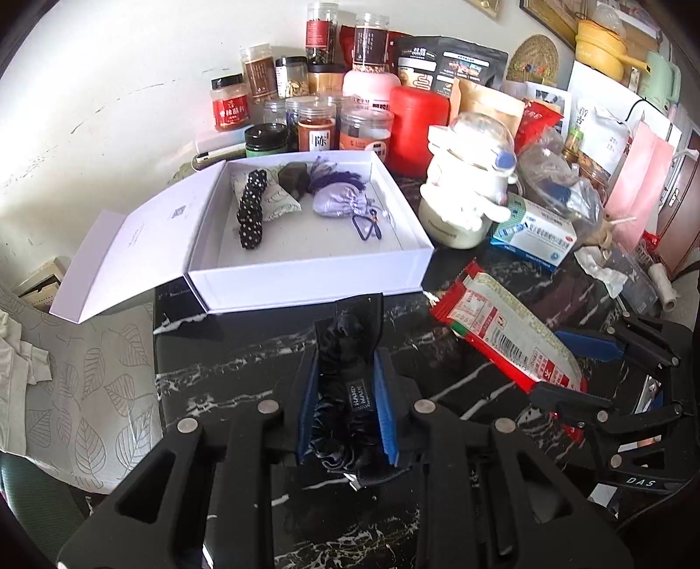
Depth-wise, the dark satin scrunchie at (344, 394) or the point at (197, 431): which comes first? The point at (197, 431).
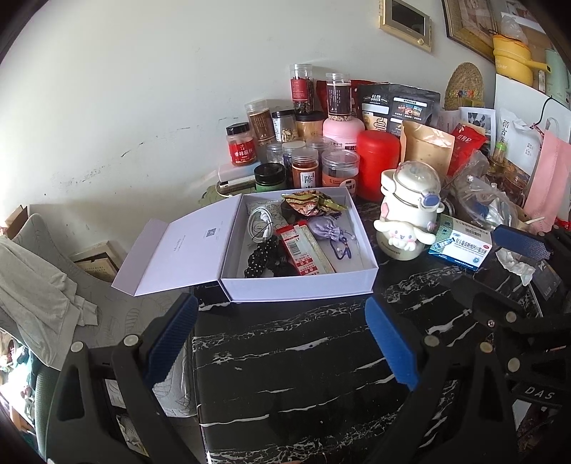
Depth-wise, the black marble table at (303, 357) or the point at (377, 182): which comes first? The black marble table at (303, 357).
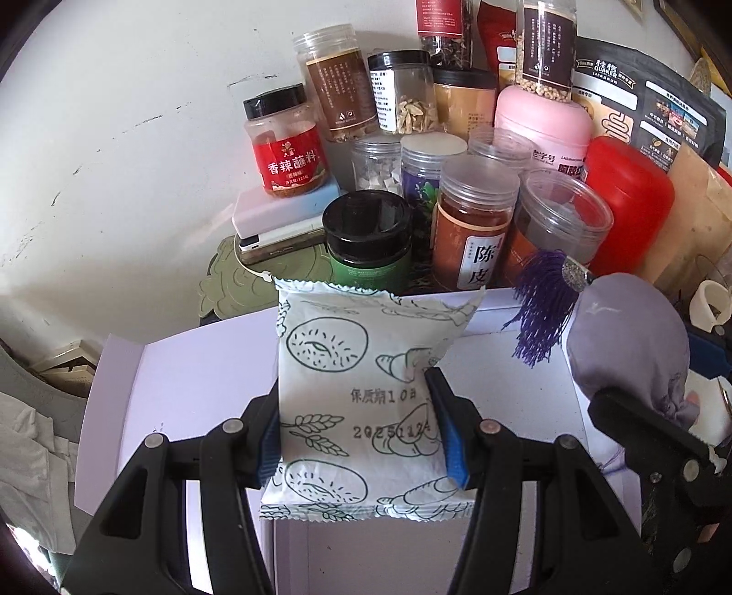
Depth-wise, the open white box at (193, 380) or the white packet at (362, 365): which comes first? The white packet.
